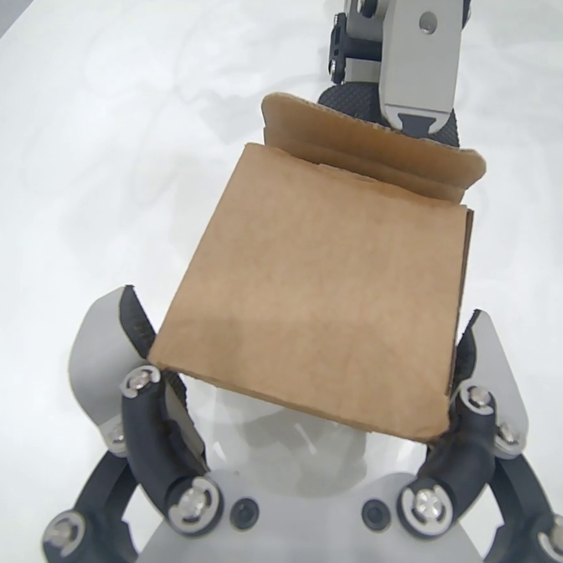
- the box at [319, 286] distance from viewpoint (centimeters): 9.2
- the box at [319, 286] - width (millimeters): 83
